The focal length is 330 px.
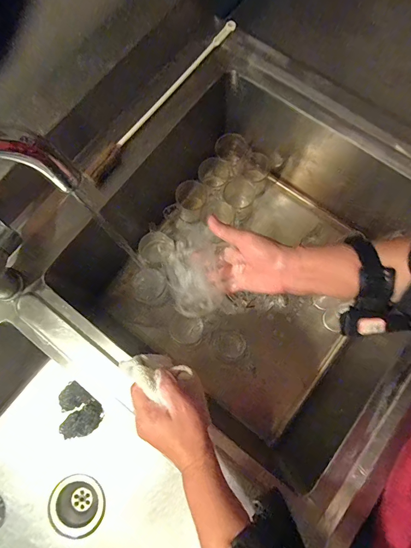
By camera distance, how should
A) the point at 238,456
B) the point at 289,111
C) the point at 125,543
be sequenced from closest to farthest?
1. the point at 238,456
2. the point at 289,111
3. the point at 125,543

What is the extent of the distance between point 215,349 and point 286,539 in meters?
0.40

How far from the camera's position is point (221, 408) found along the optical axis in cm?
70.1

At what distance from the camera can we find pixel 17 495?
678 millimetres

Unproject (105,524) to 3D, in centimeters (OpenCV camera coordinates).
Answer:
(-20.4, 50.8, 67.3)

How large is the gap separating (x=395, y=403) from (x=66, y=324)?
49.0 cm

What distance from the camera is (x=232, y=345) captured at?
0.74 metres

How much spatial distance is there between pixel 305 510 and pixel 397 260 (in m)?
0.35

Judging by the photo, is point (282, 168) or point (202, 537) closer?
point (202, 537)

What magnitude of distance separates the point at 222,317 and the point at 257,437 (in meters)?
0.26

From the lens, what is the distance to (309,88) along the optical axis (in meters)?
0.59

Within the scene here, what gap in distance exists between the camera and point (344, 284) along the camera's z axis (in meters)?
0.38

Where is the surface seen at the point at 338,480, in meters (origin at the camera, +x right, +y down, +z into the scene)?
(0.180, 0.280, 0.449)

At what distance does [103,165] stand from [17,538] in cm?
74.1

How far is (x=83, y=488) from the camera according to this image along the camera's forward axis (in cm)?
70.5

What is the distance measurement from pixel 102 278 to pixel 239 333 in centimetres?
33.3

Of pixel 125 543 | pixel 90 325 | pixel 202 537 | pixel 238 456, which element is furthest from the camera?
pixel 125 543

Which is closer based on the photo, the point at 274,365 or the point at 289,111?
the point at 289,111

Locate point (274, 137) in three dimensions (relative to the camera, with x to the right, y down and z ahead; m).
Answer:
(0.147, -0.289, 0.703)

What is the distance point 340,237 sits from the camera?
29.54 inches

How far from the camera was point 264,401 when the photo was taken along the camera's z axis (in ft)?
2.36

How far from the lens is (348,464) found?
17.65 inches

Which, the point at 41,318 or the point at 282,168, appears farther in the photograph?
the point at 282,168
